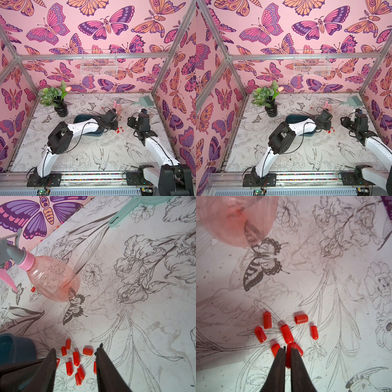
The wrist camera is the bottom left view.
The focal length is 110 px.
Q: How distant is the spray bottle seen at (x=52, y=280) from the spot at pixel (x=125, y=367)?
A: Approx. 188 mm.
Q: whats closer to the camera the spray bottle seen at (x=52, y=280) or the spot at pixel (x=111, y=270)
A: The spray bottle seen at (x=52, y=280).
Q: So which is further, the spot at pixel (x=125, y=367) or the spot at pixel (x=100, y=319)?
A: The spot at pixel (x=100, y=319).
Q: Find the depth of the spot at pixel (x=0, y=275).
A: Approx. 145 mm.
Q: the spot at pixel (x=68, y=242) further from lens than the spot at pixel (x=33, y=240)
True or false?
A: False.
Q: how about the spot at pixel (x=178, y=294), is it farther than 430 mm from the camera
True or false?
A: False.
